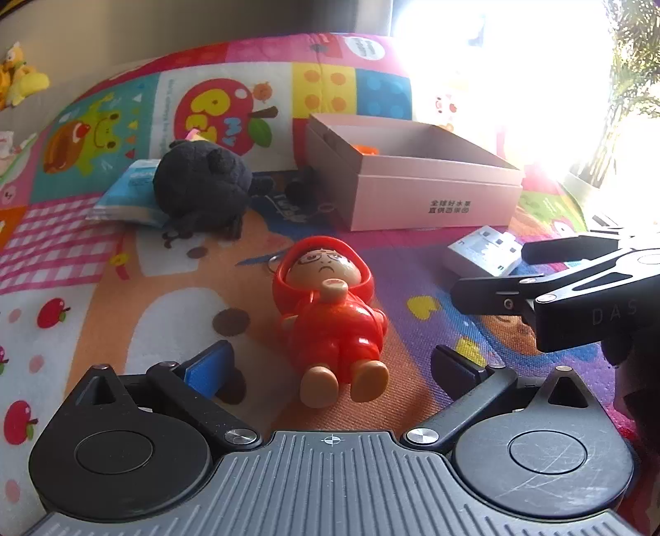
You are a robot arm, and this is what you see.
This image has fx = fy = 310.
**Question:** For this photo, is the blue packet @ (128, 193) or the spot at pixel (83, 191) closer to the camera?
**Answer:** The closer one is the blue packet @ (128, 193).

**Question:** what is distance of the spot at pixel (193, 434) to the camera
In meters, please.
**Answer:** Depth: 0.058 meters.

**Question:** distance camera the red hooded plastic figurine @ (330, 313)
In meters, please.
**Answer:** About 0.114 meters.

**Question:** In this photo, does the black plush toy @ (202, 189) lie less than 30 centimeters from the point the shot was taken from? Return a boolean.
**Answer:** True

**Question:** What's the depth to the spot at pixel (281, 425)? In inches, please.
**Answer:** I'd say 4.9 inches.

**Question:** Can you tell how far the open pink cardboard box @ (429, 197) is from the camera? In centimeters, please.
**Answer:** 25.8 centimeters.

